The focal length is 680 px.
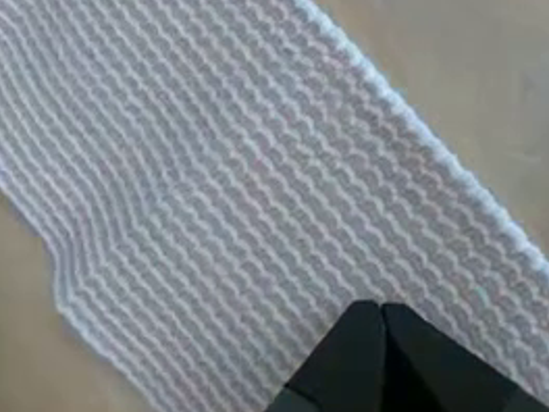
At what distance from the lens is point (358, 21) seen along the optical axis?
0.371 feet

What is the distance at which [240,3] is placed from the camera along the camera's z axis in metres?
0.12

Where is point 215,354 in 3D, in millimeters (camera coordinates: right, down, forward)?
(-11, 27, 124)

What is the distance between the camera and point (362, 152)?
11.1 cm

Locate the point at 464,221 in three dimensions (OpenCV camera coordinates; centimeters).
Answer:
(3.0, 0.2, 10.3)

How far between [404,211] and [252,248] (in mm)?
29

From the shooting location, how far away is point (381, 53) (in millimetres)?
111

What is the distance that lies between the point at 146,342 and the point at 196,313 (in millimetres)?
13

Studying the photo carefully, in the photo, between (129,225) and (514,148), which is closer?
(514,148)

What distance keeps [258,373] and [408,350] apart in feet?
0.14

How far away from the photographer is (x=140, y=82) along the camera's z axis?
0.13m

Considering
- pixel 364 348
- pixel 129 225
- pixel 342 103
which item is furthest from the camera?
pixel 129 225

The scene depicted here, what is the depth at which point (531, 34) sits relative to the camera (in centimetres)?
10.0

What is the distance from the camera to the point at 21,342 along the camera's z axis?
0.15 metres

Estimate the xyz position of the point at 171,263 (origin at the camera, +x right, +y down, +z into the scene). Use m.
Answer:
(-0.019, 0.011, 0.129)

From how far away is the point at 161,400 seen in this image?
0.13m

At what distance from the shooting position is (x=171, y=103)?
129mm

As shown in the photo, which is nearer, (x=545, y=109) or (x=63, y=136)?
(x=545, y=109)

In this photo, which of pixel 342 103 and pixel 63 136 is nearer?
pixel 342 103

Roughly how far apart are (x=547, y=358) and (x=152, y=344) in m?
0.07

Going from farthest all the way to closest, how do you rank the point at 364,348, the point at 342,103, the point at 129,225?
the point at 129,225
the point at 342,103
the point at 364,348

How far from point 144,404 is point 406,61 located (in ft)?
0.27
